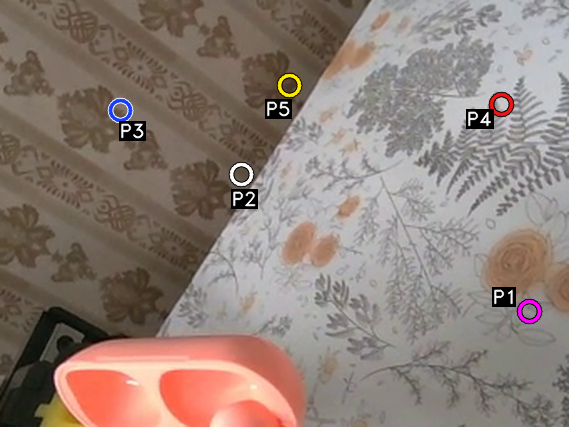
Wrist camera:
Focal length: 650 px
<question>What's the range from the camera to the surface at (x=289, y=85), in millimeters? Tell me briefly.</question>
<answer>743 millimeters, roughly.</answer>
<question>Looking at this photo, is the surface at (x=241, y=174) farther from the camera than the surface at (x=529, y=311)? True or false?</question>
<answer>true</answer>
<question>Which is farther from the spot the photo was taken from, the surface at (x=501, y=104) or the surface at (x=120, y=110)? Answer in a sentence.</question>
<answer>The surface at (x=120, y=110) is the farther one.</answer>
